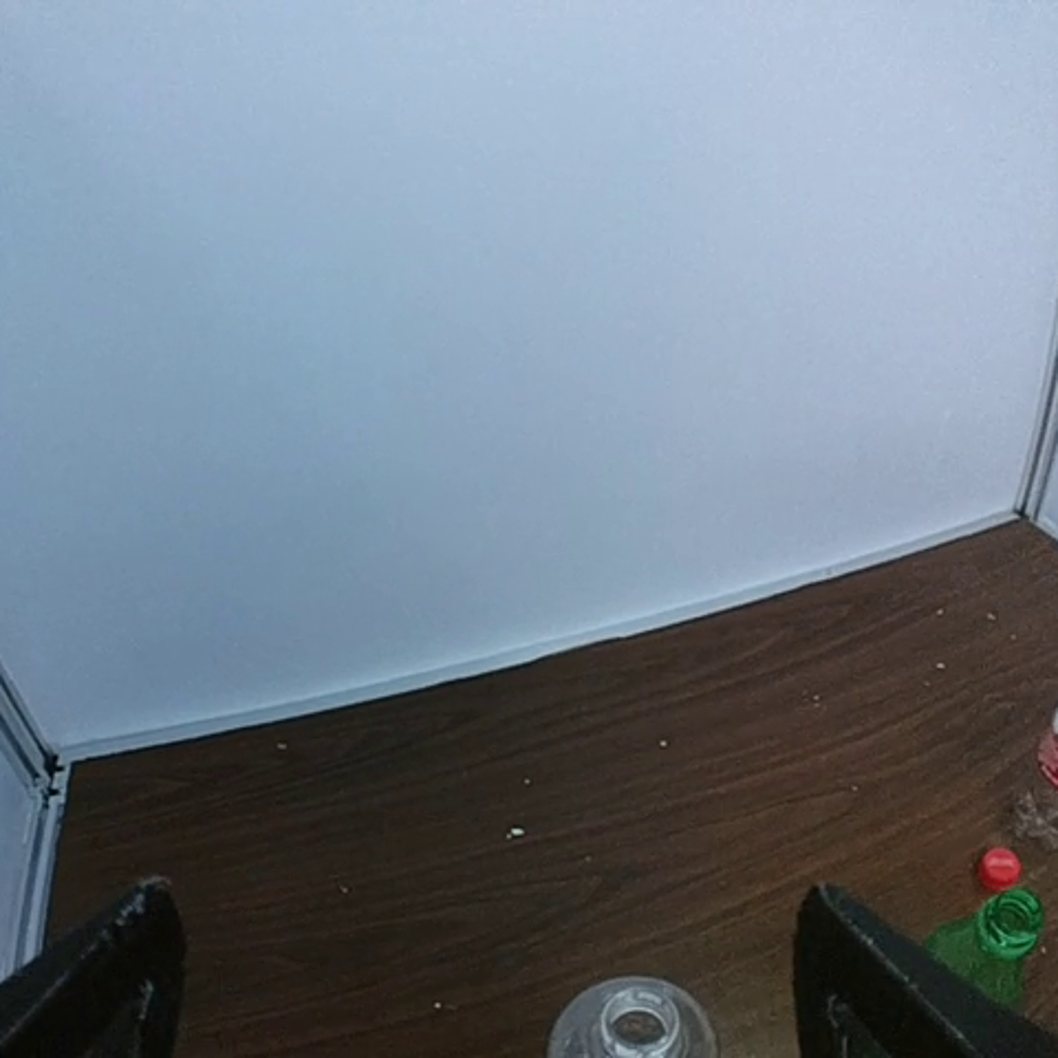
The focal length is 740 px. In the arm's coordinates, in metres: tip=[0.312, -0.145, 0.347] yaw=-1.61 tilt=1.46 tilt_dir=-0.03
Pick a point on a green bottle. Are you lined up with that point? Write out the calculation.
Green bottle: at (986, 946)
Where the gripper would land, going straight down: below the picture
Offset right in the picture ≈ 0.199 m
Offset up in the picture ≈ 0.068 m
Picture right, in the arm's axes = (cos(yaw), sin(yaw)) = (cos(-1.61), sin(-1.61)) = (-0.039, -0.999)
Picture up, in the arm's axes = (-sin(yaw), cos(yaw)) = (0.999, -0.039)
Move = offset right × picture right + offset up × picture up = 0.199 × (-0.039, -0.999) + 0.068 × (0.999, -0.039) = (0.060, -0.201) m
Goal = tip + move = (0.312, -0.145) + (0.060, -0.201) = (0.372, -0.346) m
Length of the move = √(0.060² + (-0.201)²) = 0.210 m
Lined up (within 0.02 m)? 0.210 ≥ 0.02, so no
